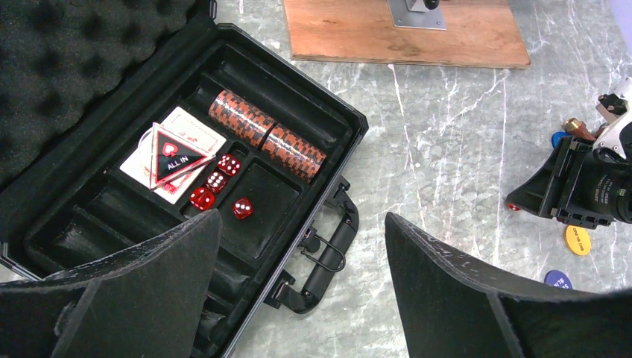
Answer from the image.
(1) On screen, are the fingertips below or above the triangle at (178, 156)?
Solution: below
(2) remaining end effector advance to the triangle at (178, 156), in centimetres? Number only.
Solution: 14.1
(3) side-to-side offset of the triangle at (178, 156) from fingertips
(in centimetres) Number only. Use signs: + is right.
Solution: -13.3
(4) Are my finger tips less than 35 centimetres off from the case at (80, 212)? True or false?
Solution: true
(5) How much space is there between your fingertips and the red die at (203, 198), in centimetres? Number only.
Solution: 21.3
